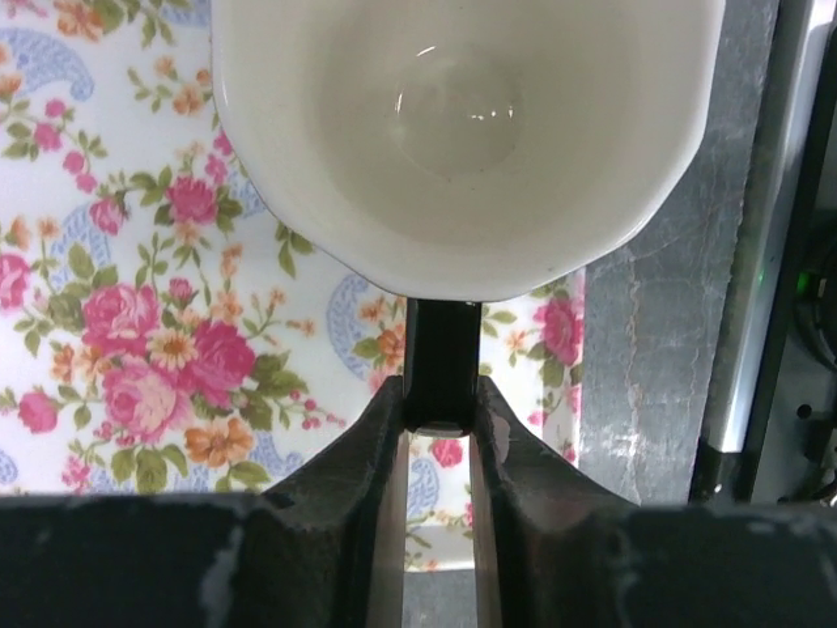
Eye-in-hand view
Would you need to slide right to line up with the floral tray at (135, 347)? (Y/N) Answer: N
what's the side-to-side gap from the fingers to the white mug
In cm, please. Number only. Use signs: + is right. Answer: +0.6
Range to the floral tray? In cm, please. Number only. Answer: 20.7
What's the along-axis gap between the gripper tips and the white mug? In cm, please. Number only. Answer: 2.5
